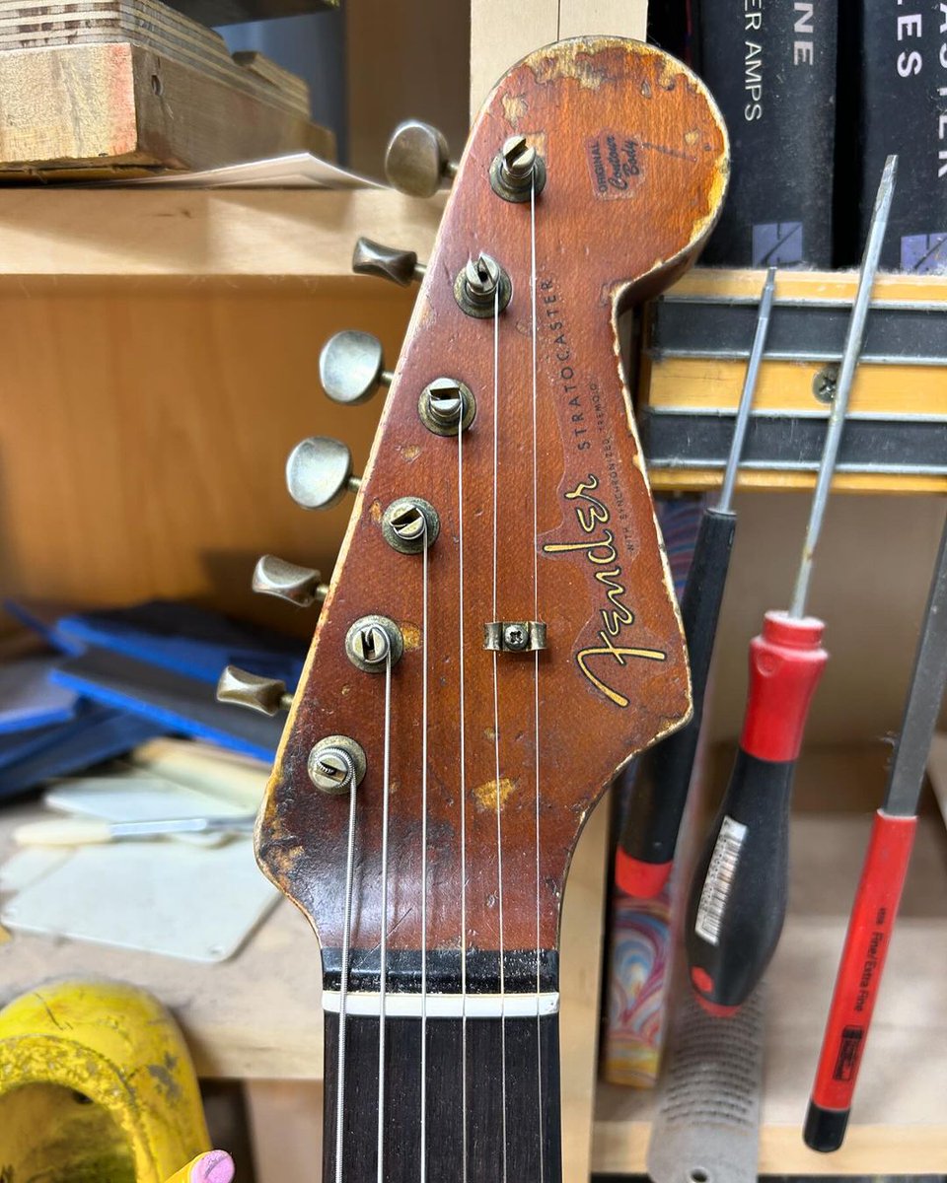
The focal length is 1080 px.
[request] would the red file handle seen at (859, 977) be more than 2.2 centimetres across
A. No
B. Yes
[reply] A. No
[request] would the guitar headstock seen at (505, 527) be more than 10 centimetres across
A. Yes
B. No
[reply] B. No
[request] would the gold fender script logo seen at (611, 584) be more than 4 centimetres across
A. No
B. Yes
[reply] A. No
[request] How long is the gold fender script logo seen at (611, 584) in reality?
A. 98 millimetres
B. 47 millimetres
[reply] B. 47 millimetres
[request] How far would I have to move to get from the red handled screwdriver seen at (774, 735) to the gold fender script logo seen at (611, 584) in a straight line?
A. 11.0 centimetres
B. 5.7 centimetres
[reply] B. 5.7 centimetres
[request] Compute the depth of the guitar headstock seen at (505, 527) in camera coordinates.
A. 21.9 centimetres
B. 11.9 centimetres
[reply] A. 21.9 centimetres
